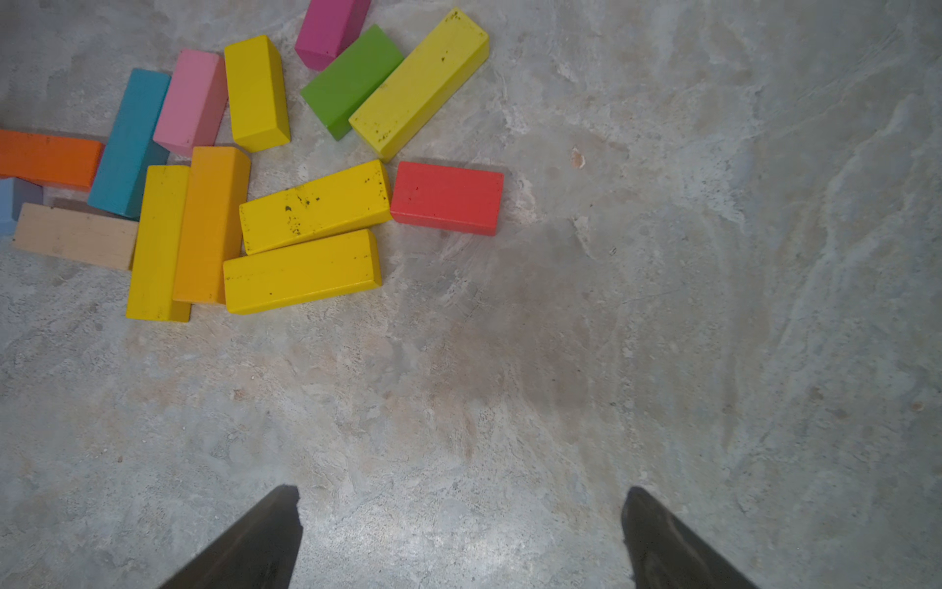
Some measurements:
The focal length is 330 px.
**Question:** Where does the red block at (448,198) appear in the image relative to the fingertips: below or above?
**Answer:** Above.

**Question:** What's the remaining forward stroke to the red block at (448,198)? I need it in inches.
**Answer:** 5.1 in.

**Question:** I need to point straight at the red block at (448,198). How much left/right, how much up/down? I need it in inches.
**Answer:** 0.3 in left, 2.3 in up.

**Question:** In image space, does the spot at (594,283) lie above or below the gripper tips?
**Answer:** Above.

